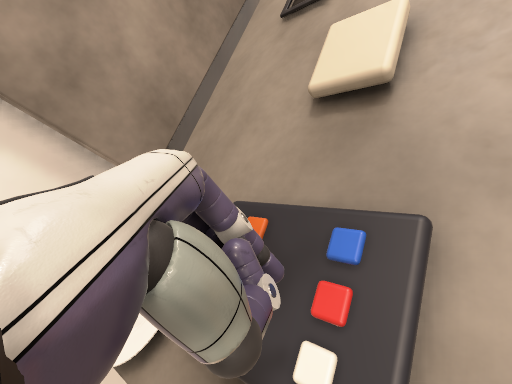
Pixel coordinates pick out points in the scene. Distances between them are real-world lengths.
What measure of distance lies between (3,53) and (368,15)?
0.514 metres

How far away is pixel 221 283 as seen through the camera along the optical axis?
0.086 meters

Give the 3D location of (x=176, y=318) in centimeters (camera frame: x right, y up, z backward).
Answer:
(-2.2, -3.6, -8.0)

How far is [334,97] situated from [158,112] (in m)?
0.392

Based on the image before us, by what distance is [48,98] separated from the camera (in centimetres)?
46.3

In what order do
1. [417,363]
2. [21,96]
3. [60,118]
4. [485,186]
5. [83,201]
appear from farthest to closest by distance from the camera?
[60,118] > [21,96] > [485,186] > [417,363] > [83,201]

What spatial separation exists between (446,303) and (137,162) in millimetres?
213

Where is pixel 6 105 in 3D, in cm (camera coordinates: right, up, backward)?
(-41.4, 14.4, -47.5)

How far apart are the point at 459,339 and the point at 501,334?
22 millimetres

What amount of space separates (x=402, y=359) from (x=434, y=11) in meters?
0.367

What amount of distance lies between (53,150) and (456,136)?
61.1cm

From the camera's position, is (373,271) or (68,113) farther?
(68,113)

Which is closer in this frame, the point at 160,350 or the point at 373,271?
the point at 373,271

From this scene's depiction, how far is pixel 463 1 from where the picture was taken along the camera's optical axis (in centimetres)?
31.2

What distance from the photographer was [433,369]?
7.16 inches

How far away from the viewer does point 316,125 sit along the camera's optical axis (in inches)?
14.05

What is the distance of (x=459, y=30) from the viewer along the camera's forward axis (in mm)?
296

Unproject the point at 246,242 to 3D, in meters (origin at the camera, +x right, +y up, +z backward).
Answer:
(-0.005, -0.024, -0.137)

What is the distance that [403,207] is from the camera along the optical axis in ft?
0.797

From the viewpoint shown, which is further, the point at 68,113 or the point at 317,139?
the point at 68,113

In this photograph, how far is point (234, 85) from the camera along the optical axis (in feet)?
1.804

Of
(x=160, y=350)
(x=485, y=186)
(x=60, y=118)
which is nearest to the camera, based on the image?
(x=485, y=186)

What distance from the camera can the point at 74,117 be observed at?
1.609 ft
